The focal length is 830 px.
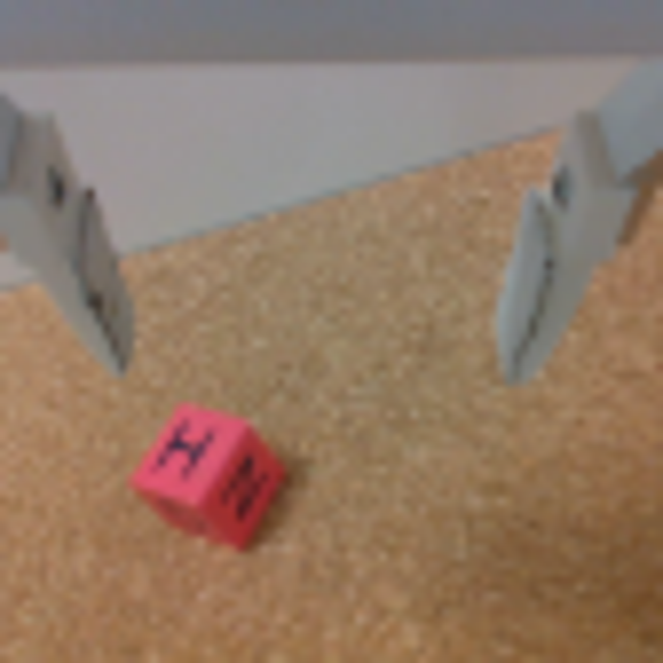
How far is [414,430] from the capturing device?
12.05 inches

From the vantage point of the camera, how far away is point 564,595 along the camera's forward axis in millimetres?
248

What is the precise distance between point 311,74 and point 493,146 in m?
0.09

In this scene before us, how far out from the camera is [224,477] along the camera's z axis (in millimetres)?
286

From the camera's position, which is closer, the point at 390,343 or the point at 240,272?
the point at 390,343

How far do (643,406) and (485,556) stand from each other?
0.07 meters

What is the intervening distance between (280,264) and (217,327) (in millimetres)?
43

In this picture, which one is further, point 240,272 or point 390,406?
point 240,272

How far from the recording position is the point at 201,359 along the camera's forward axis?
374 mm

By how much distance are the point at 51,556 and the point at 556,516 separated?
196 mm

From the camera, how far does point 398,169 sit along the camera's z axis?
41.0 centimetres

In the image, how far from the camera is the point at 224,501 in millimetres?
287

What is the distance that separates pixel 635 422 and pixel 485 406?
51 mm

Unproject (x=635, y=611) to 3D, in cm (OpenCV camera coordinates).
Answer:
(8.4, 7.9, 23.8)

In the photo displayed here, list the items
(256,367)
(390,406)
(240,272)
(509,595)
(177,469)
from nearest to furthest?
1. (509,595)
2. (177,469)
3. (390,406)
4. (256,367)
5. (240,272)

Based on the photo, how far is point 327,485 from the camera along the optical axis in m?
0.30

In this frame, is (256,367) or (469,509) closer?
(469,509)

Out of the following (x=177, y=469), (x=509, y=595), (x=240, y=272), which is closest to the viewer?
(x=509, y=595)

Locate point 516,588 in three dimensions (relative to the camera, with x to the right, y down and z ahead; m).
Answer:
(0.054, 0.078, 0.254)

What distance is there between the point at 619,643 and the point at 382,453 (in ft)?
0.34

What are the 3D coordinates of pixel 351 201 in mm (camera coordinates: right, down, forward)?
(6, -65, 408)

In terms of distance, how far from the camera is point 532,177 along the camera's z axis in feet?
1.22

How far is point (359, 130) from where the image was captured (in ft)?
1.33
